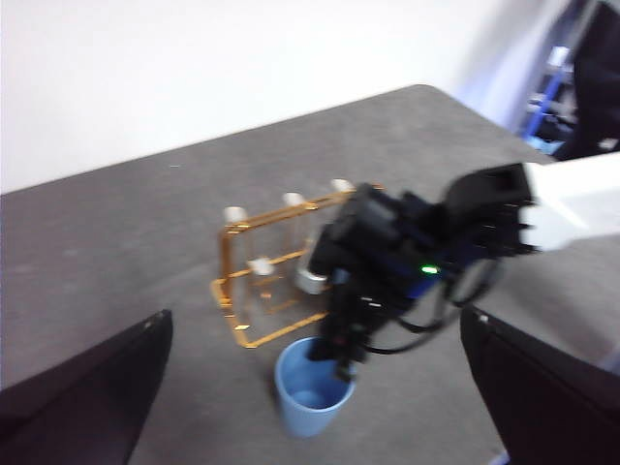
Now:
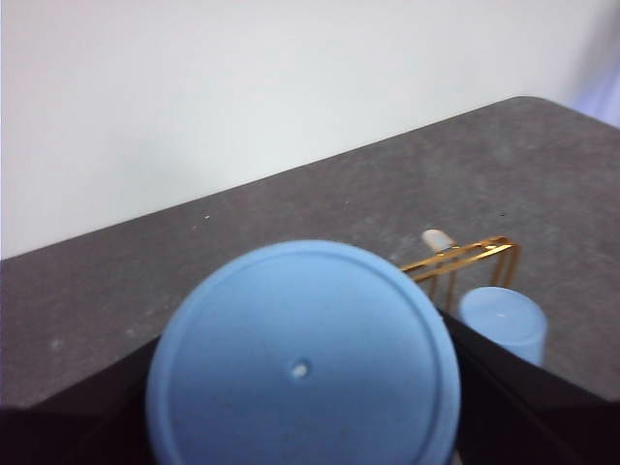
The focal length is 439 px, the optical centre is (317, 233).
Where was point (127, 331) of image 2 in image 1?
[124, 244]
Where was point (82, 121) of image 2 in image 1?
[81, 85]
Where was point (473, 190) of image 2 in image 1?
[374, 156]
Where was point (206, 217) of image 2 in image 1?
[175, 166]
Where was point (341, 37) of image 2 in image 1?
[283, 31]
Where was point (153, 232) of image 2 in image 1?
[131, 175]
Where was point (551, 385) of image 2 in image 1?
on the gripper
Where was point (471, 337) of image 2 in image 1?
on the gripper
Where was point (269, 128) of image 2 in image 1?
[224, 98]
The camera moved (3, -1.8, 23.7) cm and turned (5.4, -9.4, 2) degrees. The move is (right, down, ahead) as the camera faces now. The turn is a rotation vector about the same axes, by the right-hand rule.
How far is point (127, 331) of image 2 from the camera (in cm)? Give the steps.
Match in image 1: (124, 244)
Lens distortion: small
Corrected for the turn = (124, 244) rotated by (-5.4, 9.4, -2) degrees = (205, 289)
Disparity in x = 205 - 127 = 78 px
Pixels from centre = 205 - 317 = -112 px
Depth = (focal length * move right - pixels from centre * move ahead) / disparity = (439 * 3 - (-112) * 23.7) / 78 = (1317 - (-2654.4)) / 78 = 3971.4 / 78 = 50.9 cm
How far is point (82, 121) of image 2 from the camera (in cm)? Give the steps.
Match in image 1: (81, 85)
Lens distortion: small
Corrected for the turn = (81, 85) rotated by (-5.4, 9.4, -2) degrees = (168, 145)
Disparity in x = 168 - 82 = 86 px
Pixels from centre = 168 - 317 = -149 px
Depth = (focal length * move right - pixels from centre * move ahead) / disparity = (439 * 3 - (-149) * 23.7) / 86 = (1317 - (-3531.3)) / 86 = 4848.3 / 86 = 56.4 cm
